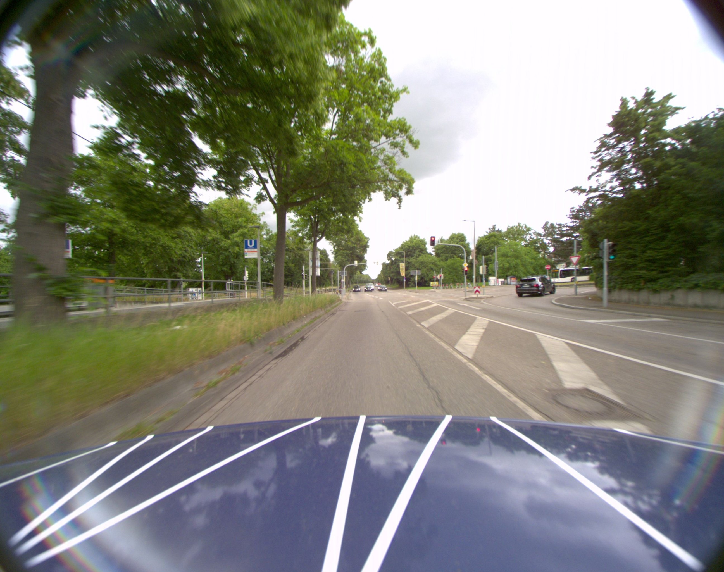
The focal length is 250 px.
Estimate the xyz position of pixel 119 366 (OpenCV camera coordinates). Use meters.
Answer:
(-2.76, 0.88, 2.87)

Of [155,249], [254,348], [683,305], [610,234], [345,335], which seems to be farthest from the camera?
[155,249]

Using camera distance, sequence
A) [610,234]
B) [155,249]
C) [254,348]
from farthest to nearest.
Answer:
[155,249] → [610,234] → [254,348]

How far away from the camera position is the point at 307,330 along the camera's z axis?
9203 mm

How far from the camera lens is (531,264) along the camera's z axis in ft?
192

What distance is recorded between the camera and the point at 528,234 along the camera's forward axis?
3004 inches

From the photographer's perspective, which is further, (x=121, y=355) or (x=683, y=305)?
(x=683, y=305)

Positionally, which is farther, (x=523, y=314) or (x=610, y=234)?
(x=610, y=234)

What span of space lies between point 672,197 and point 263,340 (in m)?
16.6

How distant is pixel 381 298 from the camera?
29019 millimetres

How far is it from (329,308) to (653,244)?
1689 centimetres

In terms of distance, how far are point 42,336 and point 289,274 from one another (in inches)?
2071

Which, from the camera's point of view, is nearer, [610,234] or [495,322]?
[495,322]

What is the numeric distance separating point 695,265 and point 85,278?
2007 cm

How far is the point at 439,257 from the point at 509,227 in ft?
73.4

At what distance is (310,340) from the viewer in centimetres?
800

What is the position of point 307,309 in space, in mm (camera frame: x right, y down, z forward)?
(-2473, 916, 11342)

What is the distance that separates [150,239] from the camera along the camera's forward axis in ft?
66.6

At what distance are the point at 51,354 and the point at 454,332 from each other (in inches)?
329

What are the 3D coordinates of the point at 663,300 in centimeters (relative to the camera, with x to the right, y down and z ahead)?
(1378, 53, 1166)

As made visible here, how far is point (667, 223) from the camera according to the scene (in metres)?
10.8

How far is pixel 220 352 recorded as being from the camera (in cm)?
459

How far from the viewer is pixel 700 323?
27.3 feet
